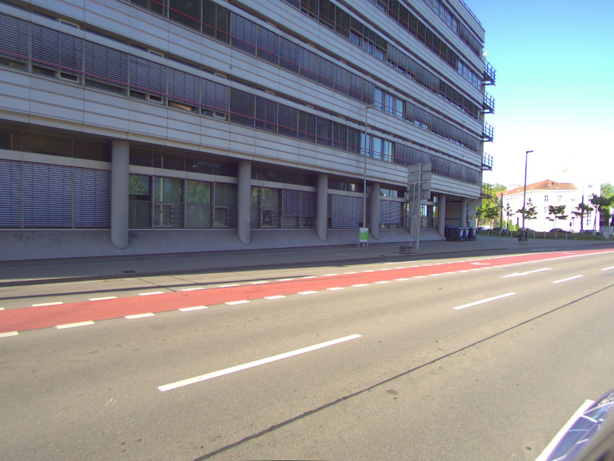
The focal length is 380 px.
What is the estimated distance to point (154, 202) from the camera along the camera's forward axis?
15.6 m

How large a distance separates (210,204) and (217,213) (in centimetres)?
56

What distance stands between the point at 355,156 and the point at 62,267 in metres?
17.4

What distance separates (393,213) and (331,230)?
8.18 meters

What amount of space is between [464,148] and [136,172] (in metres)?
32.4

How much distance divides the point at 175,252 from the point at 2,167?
6375 mm

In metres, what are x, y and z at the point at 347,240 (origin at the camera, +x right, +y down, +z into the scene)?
(2.57, 0.61, 24.40)

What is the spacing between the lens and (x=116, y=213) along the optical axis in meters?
13.7

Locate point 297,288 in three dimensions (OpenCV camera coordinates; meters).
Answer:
(-0.25, 1.39, 9.50)

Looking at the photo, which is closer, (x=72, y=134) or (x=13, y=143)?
(x=13, y=143)

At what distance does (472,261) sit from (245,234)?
34.8 ft

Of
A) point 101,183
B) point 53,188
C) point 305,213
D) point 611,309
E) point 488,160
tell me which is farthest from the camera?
point 488,160

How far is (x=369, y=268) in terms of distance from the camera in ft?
47.4

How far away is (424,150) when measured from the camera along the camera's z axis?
31.4 metres

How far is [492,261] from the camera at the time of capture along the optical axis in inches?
705

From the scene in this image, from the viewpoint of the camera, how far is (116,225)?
13.8 meters

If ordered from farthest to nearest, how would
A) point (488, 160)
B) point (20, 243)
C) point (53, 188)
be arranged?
point (488, 160), point (53, 188), point (20, 243)

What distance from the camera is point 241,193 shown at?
59.8 ft

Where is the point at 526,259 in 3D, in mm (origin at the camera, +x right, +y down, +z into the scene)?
(10696, 1340, 19267)

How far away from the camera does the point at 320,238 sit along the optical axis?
22.6 m

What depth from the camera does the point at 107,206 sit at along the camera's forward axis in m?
14.0

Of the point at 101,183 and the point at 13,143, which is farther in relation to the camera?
the point at 101,183

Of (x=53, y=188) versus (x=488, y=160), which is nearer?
(x=53, y=188)
